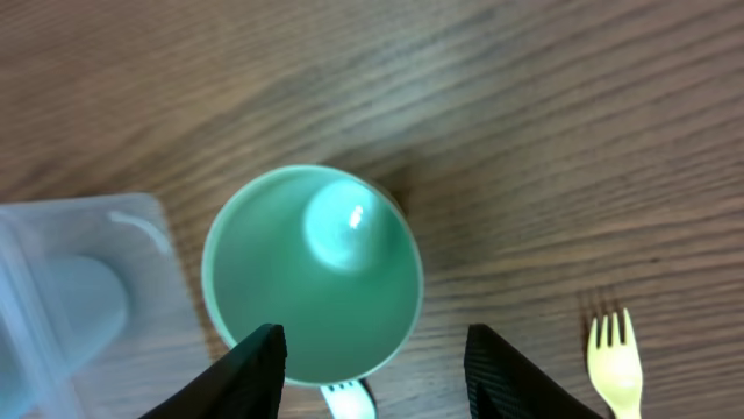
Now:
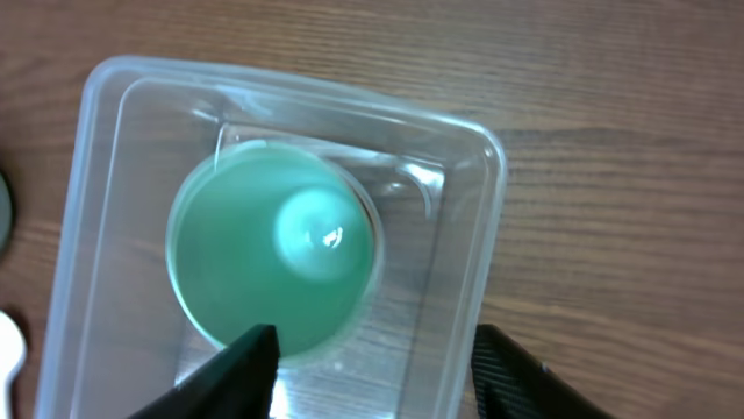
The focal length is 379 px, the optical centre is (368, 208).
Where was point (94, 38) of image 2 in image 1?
out of view
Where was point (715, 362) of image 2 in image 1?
[524, 281]
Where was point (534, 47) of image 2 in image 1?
[174, 26]
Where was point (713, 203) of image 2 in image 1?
[440, 107]
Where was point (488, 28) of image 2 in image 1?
[122, 29]
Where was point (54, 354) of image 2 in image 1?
out of view
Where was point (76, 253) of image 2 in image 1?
out of view
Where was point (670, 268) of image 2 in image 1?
[429, 200]
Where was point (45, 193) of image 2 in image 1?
out of view
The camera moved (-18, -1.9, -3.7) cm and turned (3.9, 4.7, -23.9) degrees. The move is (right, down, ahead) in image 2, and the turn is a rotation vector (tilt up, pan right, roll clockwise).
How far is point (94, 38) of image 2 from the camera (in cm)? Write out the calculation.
Match in image 1: out of view, so can't triangulate
Estimated depth ≈ 26.6 cm
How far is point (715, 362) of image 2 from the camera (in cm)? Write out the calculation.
Match in image 1: (524, 281)
Lens distortion: small
Without the rotation = (524, 281) rotated by (-3.9, -4.7, 23.9) degrees = (445, 356)
Disparity in x = 445 − 715 = -270 px
Pixels from centre = 445 − 368 = 77 px
Depth = (focal length × move right − pixels from centre × move ahead) ÷ disparity = (379 × (-18) − 77 × (-3.7)) ÷ (-270) = (-6822 − (-284.9)) ÷ (-270) = -6537.1 ÷ (-270) = 24.2 cm
